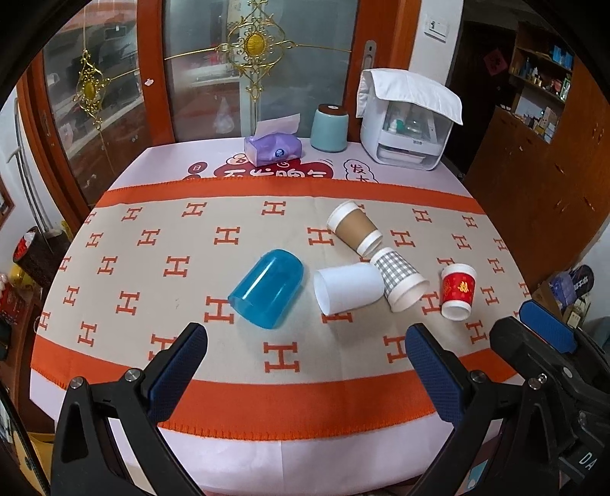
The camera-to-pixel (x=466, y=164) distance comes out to 210cm.
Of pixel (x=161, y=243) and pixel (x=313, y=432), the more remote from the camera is pixel (x=161, y=243).
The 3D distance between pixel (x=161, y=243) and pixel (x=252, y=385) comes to 31cm.
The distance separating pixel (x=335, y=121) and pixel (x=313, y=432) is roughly 69cm.
